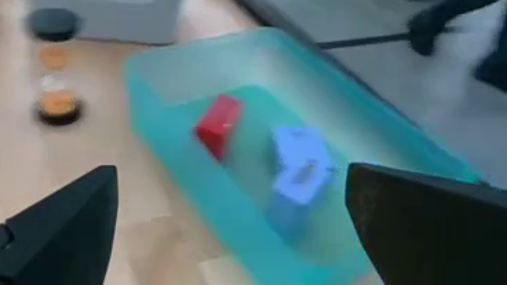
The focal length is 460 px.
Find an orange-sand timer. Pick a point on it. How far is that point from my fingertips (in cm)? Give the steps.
Where the fingertips would meet: pixel (238, 186), depth ≈ 10.9 cm
Orange-sand timer: pixel (52, 24), depth ≈ 38.1 cm
Ahead = object depth − fingertip depth = 38.1 − 10.9 = 27.2 cm
Right of the fingertips ≈ -12.8 cm
Down from the fingertips ≈ -8.8 cm
Total distance = √(ahead² + right² + down²) = √(27.2² + (-12.8)² + (-8.8)²) = 31.3 cm
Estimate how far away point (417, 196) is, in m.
0.08
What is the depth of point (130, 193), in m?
0.38
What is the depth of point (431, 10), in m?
2.49
